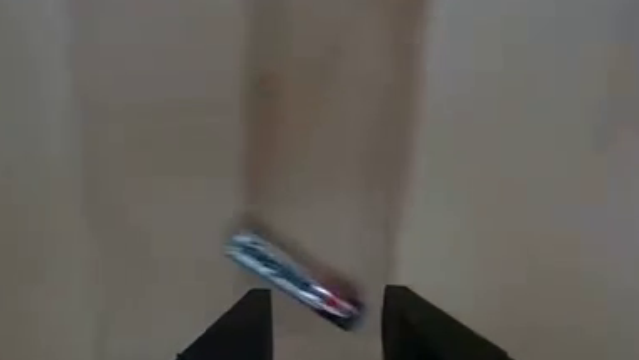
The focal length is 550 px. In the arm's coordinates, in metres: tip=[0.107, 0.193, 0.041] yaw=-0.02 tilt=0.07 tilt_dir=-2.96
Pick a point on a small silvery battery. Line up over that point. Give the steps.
Small silvery battery: pixel (293, 278)
Where the gripper would land: (312, 212)
Offset right in the picture ≈ -0.006 m
Offset up in the picture ≈ -0.020 m
Picture right, in the arm's axes = (cos(yaw), sin(yaw)) = (cos(-0.02), sin(-0.02)) = (1.000, -0.020)
Picture up, in the arm's axes = (-sin(yaw), cos(yaw)) = (0.020, 1.000)
Move = offset right × picture right + offset up × picture up = -0.006 × (1.000, -0.020) + (-0.020) × (0.020, 1.000) = (-0.006, -0.020) m
New position = tip + move = (0.107, 0.193) + (-0.006, -0.020) = (0.101, 0.173) m
Length of the move = √((-0.006)² + (-0.020)²) = 0.021 m
Already lined up (within 0.02 m)? 0.021 ≥ 0.02, so no
